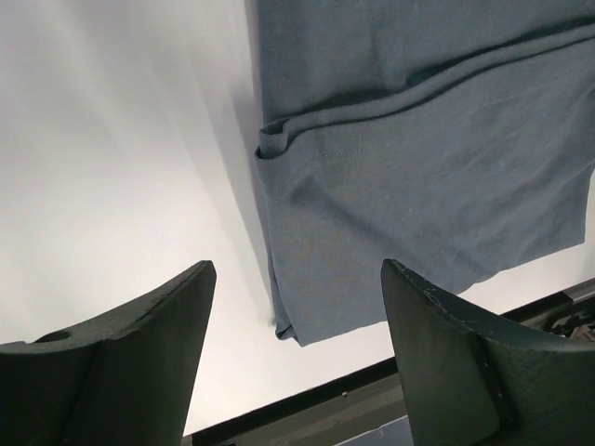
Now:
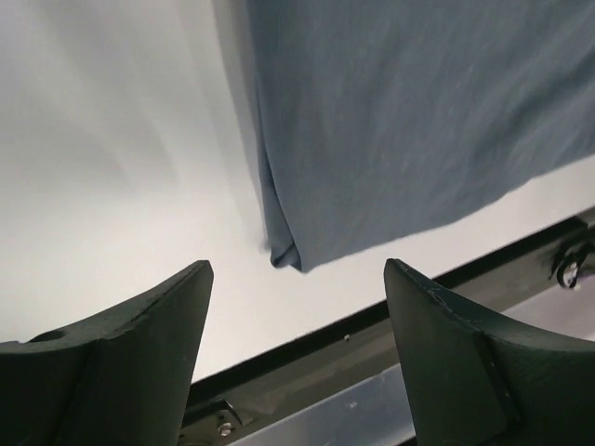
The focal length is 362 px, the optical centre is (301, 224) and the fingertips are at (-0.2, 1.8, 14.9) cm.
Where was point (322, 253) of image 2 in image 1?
[318, 330]
